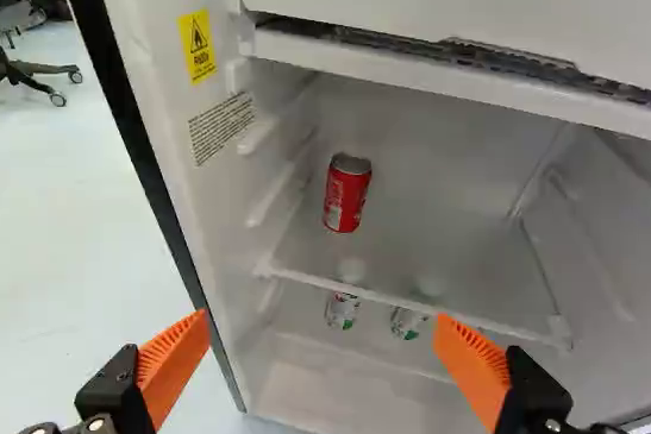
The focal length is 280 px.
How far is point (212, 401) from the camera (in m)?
0.60
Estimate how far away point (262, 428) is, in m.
0.58
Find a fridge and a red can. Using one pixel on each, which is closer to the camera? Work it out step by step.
Fridge: pixel (513, 99), depth ≈ 18.5 cm
Red can: pixel (350, 174), depth ≈ 36.0 cm
Compare the depths: 18.5 < 36.0
Answer: fridge
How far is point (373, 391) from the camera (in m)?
0.63
